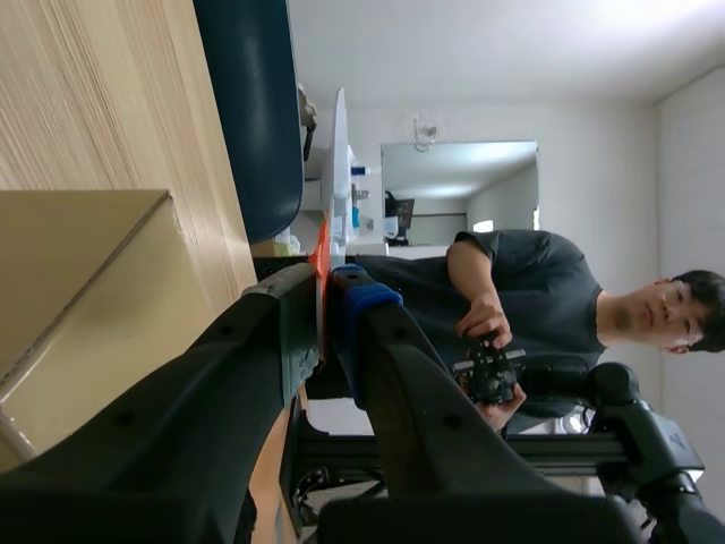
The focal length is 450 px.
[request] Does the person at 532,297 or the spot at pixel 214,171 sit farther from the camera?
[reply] person at 532,297
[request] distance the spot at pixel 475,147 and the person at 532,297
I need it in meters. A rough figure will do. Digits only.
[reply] 1.62
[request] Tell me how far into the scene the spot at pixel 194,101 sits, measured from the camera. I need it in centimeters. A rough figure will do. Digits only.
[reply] 43
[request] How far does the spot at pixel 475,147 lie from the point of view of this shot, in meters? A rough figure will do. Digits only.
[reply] 2.54
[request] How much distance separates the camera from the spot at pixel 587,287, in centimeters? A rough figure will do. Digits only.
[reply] 115
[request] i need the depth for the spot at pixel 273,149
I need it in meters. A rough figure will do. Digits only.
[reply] 0.58
